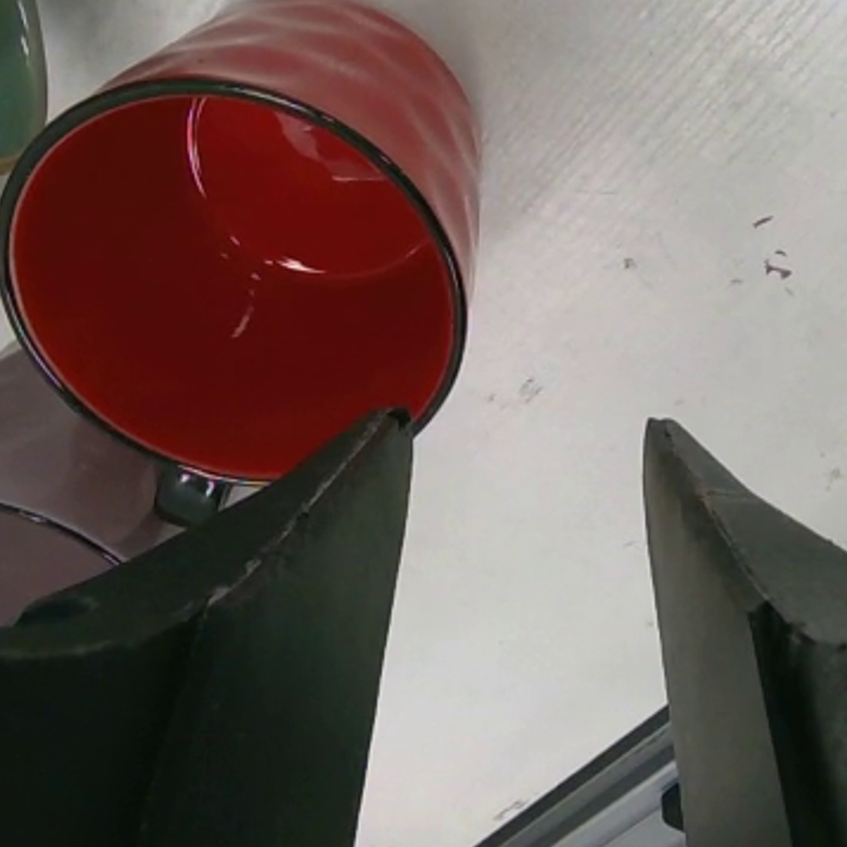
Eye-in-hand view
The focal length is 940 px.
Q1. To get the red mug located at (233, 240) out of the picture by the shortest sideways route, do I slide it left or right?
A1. Left

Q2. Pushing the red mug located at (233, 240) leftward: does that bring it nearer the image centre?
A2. No

